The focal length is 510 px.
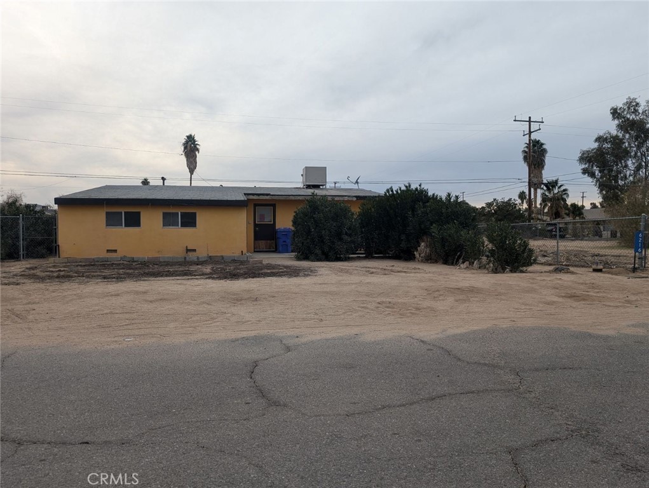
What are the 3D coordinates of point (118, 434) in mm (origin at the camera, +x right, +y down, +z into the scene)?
(-1615, 1498, 3961)

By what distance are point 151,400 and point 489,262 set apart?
1338cm

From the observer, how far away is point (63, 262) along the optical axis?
784 inches

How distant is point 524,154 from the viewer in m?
55.2

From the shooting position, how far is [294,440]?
388cm

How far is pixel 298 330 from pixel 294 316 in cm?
104

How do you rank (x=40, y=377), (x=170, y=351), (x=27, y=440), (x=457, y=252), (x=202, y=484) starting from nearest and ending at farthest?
1. (x=202, y=484)
2. (x=27, y=440)
3. (x=40, y=377)
4. (x=170, y=351)
5. (x=457, y=252)

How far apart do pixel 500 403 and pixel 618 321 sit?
5.17 metres

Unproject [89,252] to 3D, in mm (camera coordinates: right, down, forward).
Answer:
(-9679, 354, 20844)

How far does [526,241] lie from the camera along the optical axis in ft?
50.4

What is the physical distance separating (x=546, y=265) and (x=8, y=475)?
17.6 m

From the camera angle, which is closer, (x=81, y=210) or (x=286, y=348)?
(x=286, y=348)

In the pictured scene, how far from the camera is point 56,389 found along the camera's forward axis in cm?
501

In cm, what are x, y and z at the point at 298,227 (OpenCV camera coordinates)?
(-107, -67, 2083)

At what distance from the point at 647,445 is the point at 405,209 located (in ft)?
57.0

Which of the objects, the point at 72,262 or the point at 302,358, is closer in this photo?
the point at 302,358

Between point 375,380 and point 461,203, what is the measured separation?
1597 cm

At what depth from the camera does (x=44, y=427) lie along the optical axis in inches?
160

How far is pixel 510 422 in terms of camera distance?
4.25 m

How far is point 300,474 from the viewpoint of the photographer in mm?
3389

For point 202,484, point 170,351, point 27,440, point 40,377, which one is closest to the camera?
point 202,484

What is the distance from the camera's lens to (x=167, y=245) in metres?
21.3
